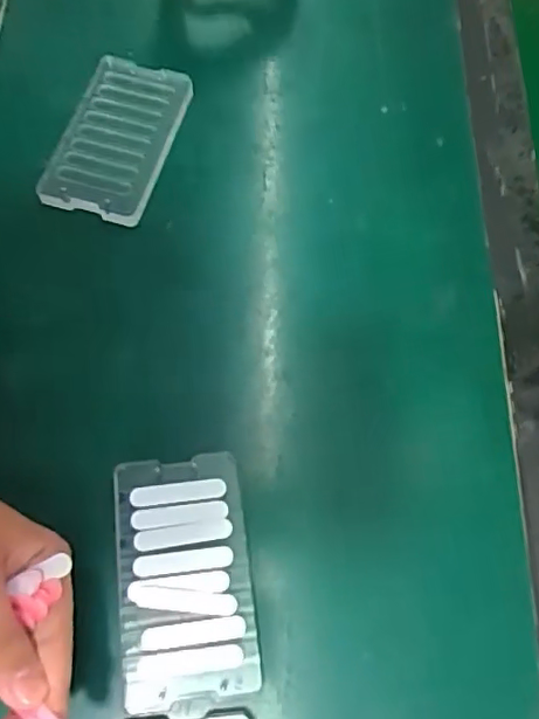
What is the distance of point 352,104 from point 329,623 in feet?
1.127

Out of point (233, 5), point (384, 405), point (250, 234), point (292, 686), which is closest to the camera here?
point (292, 686)

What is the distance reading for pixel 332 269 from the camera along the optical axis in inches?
16.45

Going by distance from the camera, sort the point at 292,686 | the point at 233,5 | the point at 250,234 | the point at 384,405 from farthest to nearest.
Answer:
the point at 233,5 → the point at 250,234 → the point at 384,405 → the point at 292,686

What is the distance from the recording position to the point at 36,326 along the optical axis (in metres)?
0.400

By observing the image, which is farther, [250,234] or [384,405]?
[250,234]

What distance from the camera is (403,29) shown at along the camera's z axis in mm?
497

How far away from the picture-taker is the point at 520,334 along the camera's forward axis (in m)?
0.369

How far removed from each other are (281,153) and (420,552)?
0.900 feet

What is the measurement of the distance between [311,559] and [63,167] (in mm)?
288

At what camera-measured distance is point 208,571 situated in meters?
0.340

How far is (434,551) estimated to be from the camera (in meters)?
0.357

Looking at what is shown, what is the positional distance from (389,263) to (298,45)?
20.4cm

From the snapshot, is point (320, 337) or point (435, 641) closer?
point (435, 641)

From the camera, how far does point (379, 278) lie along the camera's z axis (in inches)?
16.37

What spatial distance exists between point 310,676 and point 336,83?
0.388 meters

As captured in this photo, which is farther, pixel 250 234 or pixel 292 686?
pixel 250 234

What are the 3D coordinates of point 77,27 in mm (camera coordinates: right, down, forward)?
(-139, -240, 471)

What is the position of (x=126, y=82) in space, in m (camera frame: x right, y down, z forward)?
(-0.099, -0.192, 0.451)

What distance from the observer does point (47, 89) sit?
460mm

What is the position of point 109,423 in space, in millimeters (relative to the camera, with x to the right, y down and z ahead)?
(-91, 37, 373)

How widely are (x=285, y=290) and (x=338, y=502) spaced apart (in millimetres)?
134

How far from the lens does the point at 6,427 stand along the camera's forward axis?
372 mm
